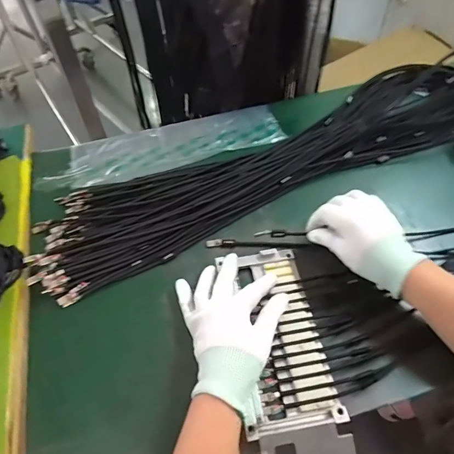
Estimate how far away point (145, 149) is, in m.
0.586
